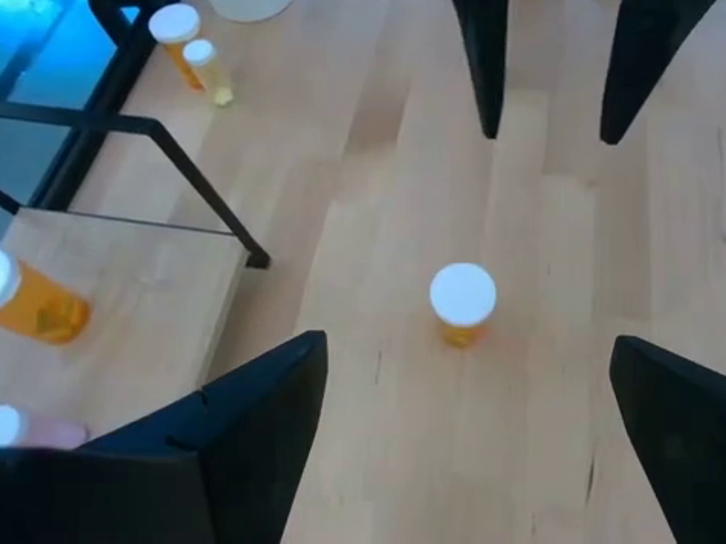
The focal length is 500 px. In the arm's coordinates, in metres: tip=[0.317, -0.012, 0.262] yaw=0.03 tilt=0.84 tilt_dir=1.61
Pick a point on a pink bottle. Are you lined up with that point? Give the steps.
Pink bottle: pixel (2, 428)
Where the gripper would land, going straight down: (445, 481)
Gap right in the picture ≈ -0.246 m
Gap up in the picture ≈ 0.016 m
Picture right, in the arm's axes = (cos(yaw), sin(yaw)) = (cos(0.03), sin(0.03)) = (1.000, 0.030)
Picture up, in the arm's axes = (-sin(yaw), cos(yaw)) = (-0.030, 1.000)
Move = gap right * picture right + gap up * picture up = -0.246 * (1.000, 0.030) + 0.016 * (-0.030, 1.000) = (-0.246, 0.009) m
Target = tip + move = (0.317, -0.012) + (-0.246, 0.009) = (0.071, -0.003) m
Length of the move = sqrt((-0.246)^2 + 0.009^2) = 0.246 m
Lined up (within 0.02 m)? 0.246 >= 0.02, so no
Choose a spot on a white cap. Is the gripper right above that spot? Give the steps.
White cap: pixel (463, 289)
Where the gripper would land, going straight down: (445, 481)
Gap right in the picture ≈ 0.012 m
Gap up in the picture ≈ 0.115 m
Picture right, in the arm's axes = (cos(yaw), sin(yaw)) = (cos(0.03), sin(0.03)) = (1.000, 0.030)
Picture up, in the arm's axes = (-sin(yaw), cos(yaw)) = (-0.030, 1.000)
Move = gap right * picture right + gap up * picture up = 0.012 * (1.000, 0.030) + 0.115 * (-0.030, 1.000) = (0.009, 0.115) m
Target = tip + move = (0.317, -0.012) + (0.009, 0.115) = (0.326, 0.103) m
Length of the move = sqrt(0.009^2 + 0.115^2) = 0.115 m
Lined up (within 0.02 m)? 0.115 >= 0.02, so no
